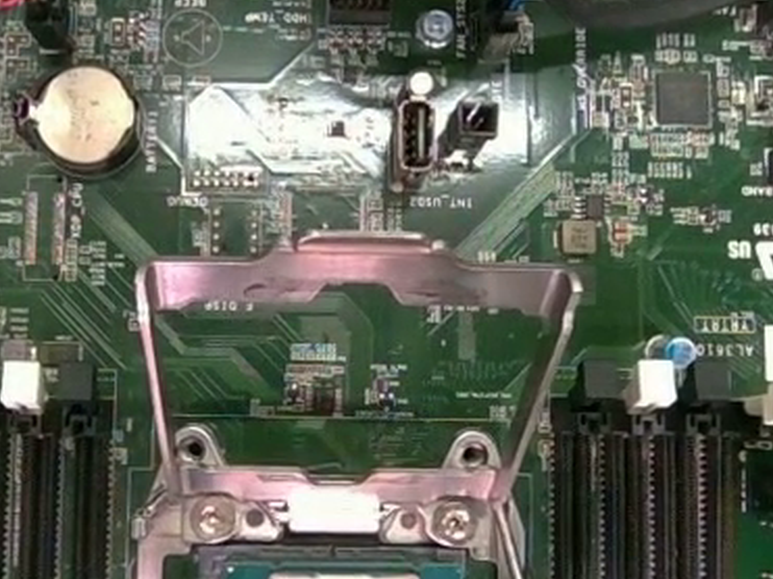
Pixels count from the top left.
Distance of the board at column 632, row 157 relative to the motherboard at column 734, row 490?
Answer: 0.069m
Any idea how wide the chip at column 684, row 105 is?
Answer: 0.011m
